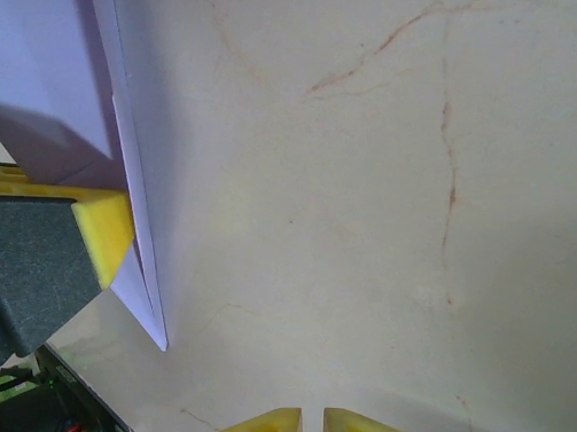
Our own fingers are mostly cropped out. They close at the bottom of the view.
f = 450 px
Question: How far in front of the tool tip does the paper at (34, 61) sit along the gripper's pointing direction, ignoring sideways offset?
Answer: Approximately 105mm.

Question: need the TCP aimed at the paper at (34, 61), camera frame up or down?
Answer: I'd say up.

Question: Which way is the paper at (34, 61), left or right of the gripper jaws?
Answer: Easy: left.

